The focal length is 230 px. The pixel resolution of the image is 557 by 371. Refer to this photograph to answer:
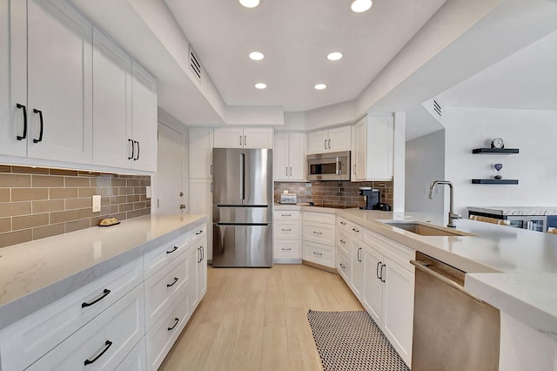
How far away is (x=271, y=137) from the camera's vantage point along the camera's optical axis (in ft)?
11.7

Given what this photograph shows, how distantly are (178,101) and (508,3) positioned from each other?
2.63 m

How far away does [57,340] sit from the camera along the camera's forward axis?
75cm

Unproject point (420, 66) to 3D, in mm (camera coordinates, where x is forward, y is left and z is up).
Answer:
(1750, -1098, 917)

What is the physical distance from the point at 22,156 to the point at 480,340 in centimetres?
197

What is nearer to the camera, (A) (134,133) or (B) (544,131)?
(A) (134,133)

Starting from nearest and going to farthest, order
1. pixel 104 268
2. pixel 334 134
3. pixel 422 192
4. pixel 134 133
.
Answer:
1. pixel 104 268
2. pixel 134 133
3. pixel 334 134
4. pixel 422 192

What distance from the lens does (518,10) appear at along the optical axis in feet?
3.83

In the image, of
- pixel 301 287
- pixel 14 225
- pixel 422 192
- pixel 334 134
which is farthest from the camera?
pixel 422 192

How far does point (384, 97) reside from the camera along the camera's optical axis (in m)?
2.41

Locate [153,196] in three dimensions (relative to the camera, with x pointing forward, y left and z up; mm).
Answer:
(2520, 1388, -121)

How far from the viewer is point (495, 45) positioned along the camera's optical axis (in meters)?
1.45

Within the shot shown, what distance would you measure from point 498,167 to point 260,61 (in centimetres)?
433

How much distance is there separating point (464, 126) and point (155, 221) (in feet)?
16.0

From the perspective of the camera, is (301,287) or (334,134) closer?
(301,287)

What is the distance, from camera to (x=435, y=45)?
1574mm

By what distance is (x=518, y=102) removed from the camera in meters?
3.68

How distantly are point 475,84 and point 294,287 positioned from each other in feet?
11.7

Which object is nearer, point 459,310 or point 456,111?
point 459,310

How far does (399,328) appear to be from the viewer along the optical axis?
1576 millimetres

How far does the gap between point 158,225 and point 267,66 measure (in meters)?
1.81

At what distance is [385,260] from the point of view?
71.4 inches

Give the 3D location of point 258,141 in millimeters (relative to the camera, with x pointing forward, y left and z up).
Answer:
(3572, 322, 692)
